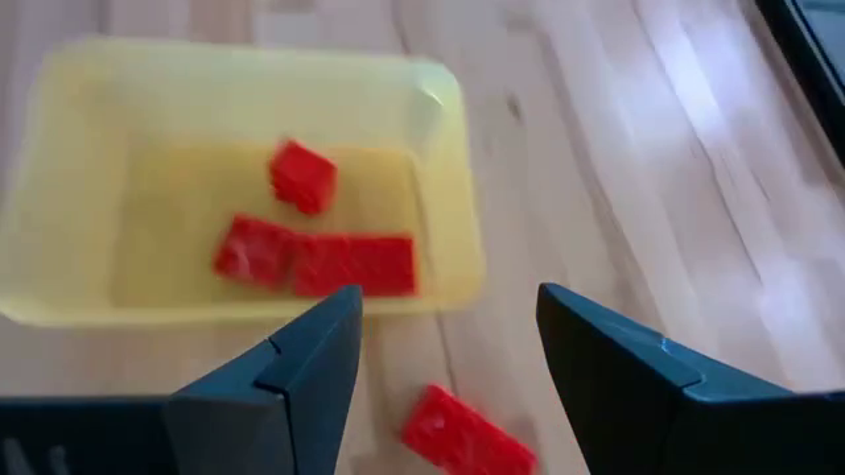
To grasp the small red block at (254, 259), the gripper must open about 0.035 m.
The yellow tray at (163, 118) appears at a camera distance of 0.233 m.
